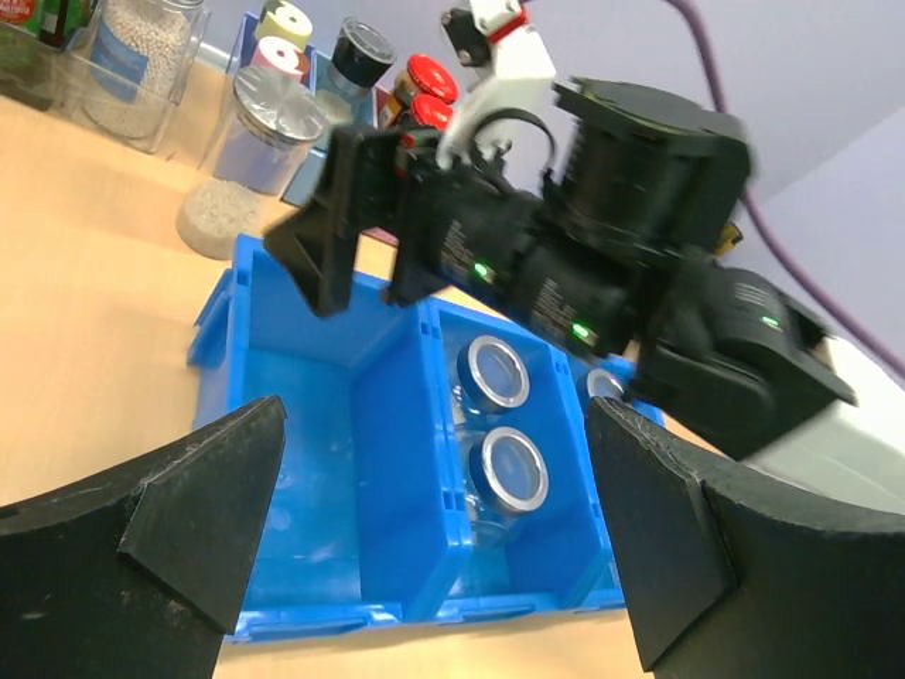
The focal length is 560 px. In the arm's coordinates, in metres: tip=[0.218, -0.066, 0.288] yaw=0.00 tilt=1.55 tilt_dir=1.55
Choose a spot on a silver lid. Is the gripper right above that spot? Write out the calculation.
Silver lid: pixel (277, 105)
Where the gripper would land: (167, 607)
Error right in the picture ≈ -0.051 m (as if seen from straight overhead; perspective puts the point's pixel right of the landing spot)
Error up in the picture ≈ 0.293 m
Picture right, in the arm's axes = (cos(yaw), sin(yaw)) = (cos(0.00), sin(0.00)) = (1.000, 0.000)
Picture up, in the arm's axes = (-sin(yaw), cos(yaw)) = (0.000, 1.000)
Move = error right × picture right + error up × picture up = -0.051 × (1.000, 0.000) + 0.293 × (0.000, 1.000) = (-0.051, 0.293) m
New position = tip + move = (0.218, -0.066) + (-0.051, 0.293) = (0.167, 0.227) m
Length of the move = √((-0.051)² + 0.293²) = 0.297 m
Lined up (within 0.02 m)? 0.297 ≥ 0.02, so no
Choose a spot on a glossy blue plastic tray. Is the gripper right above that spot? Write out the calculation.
Glossy blue plastic tray: pixel (365, 543)
Where the gripper would land: (167, 607)
Error right in the picture ≈ 0.122 m
Error up in the picture ≈ 0.058 m
Picture right, in the arm's axes = (cos(yaw), sin(yaw)) = (cos(0.00), sin(0.00)) = (1.000, 0.000)
Picture up, in the arm's axes = (-sin(yaw), cos(yaw)) = (0.000, 1.000)
Move = error right × picture right + error up × picture up = 0.122 × (1.000, 0.000) + 0.058 × (0.000, 1.000) = (0.122, 0.058) m
New position = tip + move = (0.218, -0.066) + (0.122, 0.058) = (0.340, -0.008) m
Length of the move = √(0.122² + 0.058²) = 0.135 m
Lined up (within 0.02 m)? 0.135 ≥ 0.02, so no
